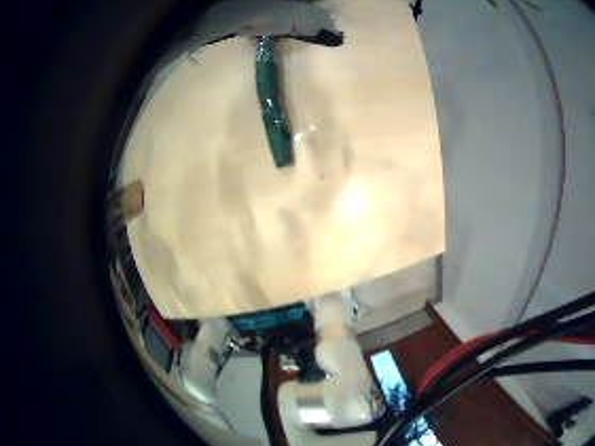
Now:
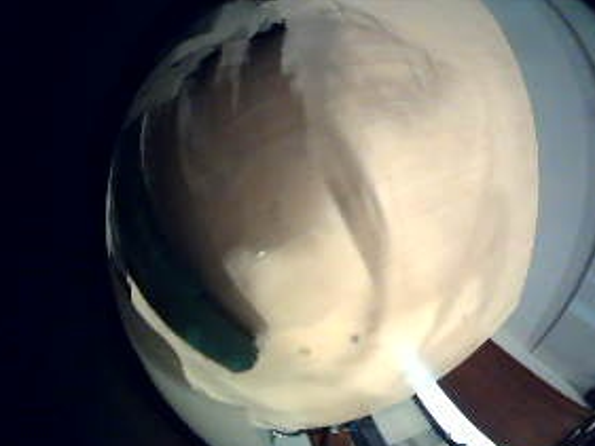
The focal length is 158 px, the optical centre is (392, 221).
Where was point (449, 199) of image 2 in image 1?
[364, 138]
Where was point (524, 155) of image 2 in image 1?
[417, 131]
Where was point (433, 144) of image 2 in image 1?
[359, 122]
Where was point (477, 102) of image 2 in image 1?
[383, 109]
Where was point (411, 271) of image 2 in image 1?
[347, 157]
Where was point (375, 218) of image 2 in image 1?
[339, 137]
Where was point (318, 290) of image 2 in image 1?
[319, 152]
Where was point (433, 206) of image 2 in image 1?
[357, 138]
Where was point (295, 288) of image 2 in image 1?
[314, 149]
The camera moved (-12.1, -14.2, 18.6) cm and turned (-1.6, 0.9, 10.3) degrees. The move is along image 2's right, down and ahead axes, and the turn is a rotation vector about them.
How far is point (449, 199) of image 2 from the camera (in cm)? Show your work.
Match in image 1: (364, 138)
Lens distortion: too large to triangulate
Depth ≈ 9.1 cm
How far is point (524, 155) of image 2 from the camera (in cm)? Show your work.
Match in image 1: (417, 131)
Lens distortion: too large to triangulate
Depth ≈ 12.4 cm
